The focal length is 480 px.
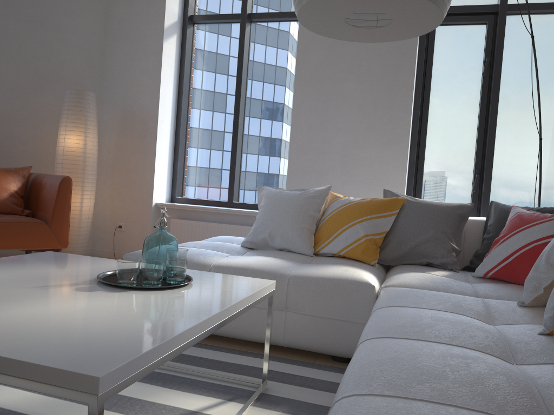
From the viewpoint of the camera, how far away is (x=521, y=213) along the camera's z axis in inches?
97.8

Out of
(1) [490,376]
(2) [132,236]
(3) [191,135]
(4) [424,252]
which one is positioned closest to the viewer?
(1) [490,376]

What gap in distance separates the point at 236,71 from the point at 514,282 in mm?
3396

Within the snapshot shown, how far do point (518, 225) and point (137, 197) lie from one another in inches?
133

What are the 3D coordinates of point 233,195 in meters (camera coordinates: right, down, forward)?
(-0.42, -0.11, 4.68)

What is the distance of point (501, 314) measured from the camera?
67.1 inches

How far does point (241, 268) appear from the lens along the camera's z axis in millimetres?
2370

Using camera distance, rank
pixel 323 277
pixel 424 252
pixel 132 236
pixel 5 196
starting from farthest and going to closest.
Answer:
1. pixel 132 236
2. pixel 5 196
3. pixel 424 252
4. pixel 323 277

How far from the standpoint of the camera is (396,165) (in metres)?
3.91

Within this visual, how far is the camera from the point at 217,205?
4730 mm

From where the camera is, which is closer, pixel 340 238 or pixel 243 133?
pixel 340 238

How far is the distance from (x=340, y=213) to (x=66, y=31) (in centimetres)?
334

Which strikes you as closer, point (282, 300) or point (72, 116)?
point (282, 300)

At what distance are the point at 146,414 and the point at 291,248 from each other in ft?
4.73

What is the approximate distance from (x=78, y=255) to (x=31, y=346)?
122 centimetres

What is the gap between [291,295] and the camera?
2.26 meters

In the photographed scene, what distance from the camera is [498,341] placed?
1.36 m

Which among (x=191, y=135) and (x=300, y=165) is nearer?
(x=300, y=165)

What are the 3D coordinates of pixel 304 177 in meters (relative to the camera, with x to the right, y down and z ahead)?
(0.23, -0.26, 4.13)

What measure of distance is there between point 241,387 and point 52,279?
83 cm

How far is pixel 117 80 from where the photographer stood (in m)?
4.64

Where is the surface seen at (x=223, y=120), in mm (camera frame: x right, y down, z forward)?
(-543, -881, 4840)

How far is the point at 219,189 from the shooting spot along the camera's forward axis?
4857 mm
